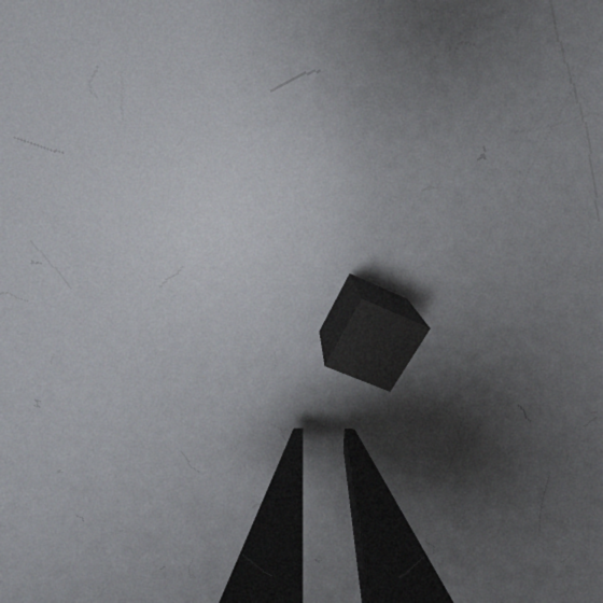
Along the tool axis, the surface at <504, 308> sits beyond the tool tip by 0.012 m.
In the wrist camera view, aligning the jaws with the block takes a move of 0.014 m right and 0.060 m up.
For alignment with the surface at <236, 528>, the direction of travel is left.
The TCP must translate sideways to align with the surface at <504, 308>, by 0.073 m right.
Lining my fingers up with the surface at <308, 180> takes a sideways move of 0.007 m left.
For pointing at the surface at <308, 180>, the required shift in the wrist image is up.
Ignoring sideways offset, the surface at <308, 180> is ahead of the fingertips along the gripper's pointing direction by 0.011 m.
